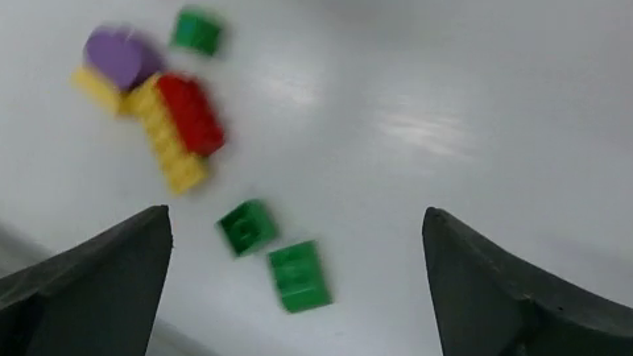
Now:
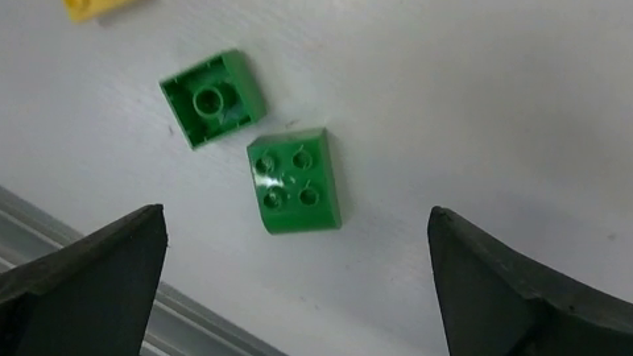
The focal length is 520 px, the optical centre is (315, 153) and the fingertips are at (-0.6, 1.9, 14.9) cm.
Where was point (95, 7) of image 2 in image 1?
[184, 185]
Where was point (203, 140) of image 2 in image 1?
[240, 253]
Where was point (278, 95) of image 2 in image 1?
[284, 225]
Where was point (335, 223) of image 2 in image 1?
[327, 300]
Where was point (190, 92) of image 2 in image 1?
[231, 225]
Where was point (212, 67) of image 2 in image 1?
[242, 209]
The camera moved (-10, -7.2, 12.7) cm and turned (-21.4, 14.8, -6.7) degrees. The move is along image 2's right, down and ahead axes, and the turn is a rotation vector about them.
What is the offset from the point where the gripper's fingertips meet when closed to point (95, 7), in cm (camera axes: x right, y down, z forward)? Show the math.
In image 1: (184, 185)
Lens distortion: small
Without the rotation = (184, 185) rotated by (21.4, -14.8, 6.7) degrees = (22, -51)
Parallax in x = 22 - 95 = -73 px
Pixels from centre = 22 - 315 = -293 px
Depth = (focal length * move right - pixels from centre * move ahead) / parallax = (520 * (-10) - (-293) * 12.7) / (-73) = (-5200 - (-3721.1)) / (-73) = -1478.9 / (-73) = 20.3 cm
Right of the camera ~ -8.7 cm
Down from the camera ~ -5.8 cm
Offset = (right, down, depth) - fingertips = (-8.7, -5.8, 20.3) - (-0.6, 1.9, 14.9) = (-8.1, -7.7, 5.4) cm
Between the fingers? no
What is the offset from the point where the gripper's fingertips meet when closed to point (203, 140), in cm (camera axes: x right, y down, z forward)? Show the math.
In image 1: (240, 253)
Lens distortion: small
Without the rotation = (240, 253) rotated by (21.4, -14.8, 6.7) degrees = (92, 37)
Parallax in x = 92 - 203 = -111 px
Pixels from centre = 92 - 315 = -223 px
Depth = (focal length * move right - pixels from centre * move ahead) / parallax = (520 * (-10) - (-223) * 12.7) / (-111) = (-5200 - (-2832.1)) / (-111) = -2367.9 / (-111) = 21.3 cm
Right of the camera = (x - centre x) * depth / focal length = (203 - 315) * 21.3 / 520 = -4.6 cm
Down from the camera = (y - centre y) * depth / focal length = (140 - 153) * 21.3 / 520 = -0.5 cm
Offset = (right, down, depth) - fingertips = (-4.6, -0.5, 21.3) - (-0.6, 1.9, 14.9) = (-4.0, -2.4, 6.4) cm
Between the fingers? no
